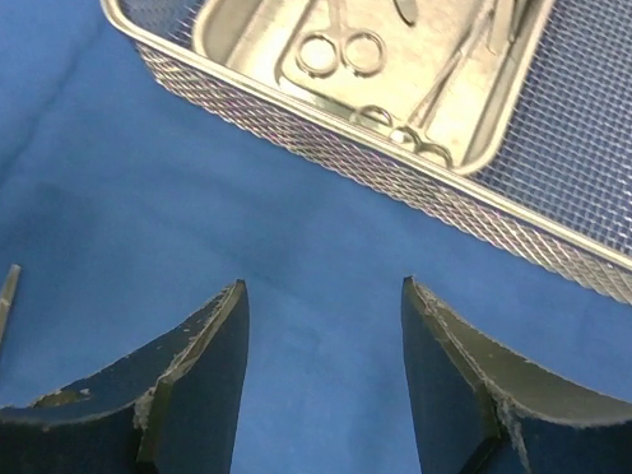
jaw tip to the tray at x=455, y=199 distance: 4.8 in.
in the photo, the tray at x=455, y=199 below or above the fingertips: Above.
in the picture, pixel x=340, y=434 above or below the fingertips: Below.
